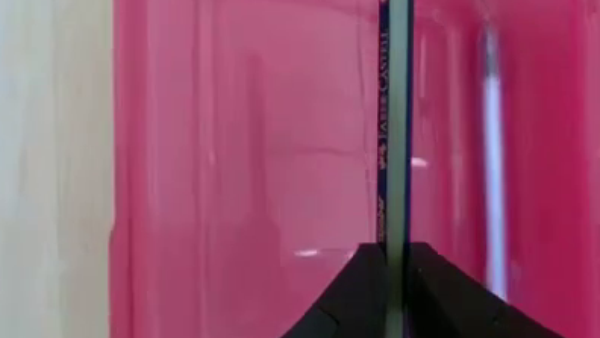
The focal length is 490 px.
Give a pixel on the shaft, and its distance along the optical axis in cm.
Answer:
(387,228), 10.0 cm

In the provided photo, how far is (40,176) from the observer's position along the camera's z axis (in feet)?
0.615

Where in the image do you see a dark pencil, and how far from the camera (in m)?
(390, 85), 0.100 m

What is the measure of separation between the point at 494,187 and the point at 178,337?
0.414 feet

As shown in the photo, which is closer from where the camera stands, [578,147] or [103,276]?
[578,147]

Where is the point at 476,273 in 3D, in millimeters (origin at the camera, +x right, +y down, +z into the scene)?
(64, 38, 170)

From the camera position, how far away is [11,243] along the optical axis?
7.36 inches

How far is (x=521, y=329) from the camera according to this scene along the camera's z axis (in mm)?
64

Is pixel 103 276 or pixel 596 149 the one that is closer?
pixel 596 149

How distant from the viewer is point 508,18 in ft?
0.550

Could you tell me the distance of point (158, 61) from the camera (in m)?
0.187

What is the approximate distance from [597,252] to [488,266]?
3.6 centimetres

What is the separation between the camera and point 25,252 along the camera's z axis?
7.34 inches

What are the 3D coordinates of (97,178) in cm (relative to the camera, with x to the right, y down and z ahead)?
(-7.3, 0.3, 18.6)

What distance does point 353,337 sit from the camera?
0.063 meters

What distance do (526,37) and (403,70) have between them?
0.296ft

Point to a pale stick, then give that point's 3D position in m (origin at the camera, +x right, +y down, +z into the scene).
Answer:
(491,131), at (0.068, -0.013, 0.170)

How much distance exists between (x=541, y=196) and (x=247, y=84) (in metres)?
0.112

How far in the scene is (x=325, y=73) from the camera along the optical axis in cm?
18.3

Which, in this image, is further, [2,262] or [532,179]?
[2,262]
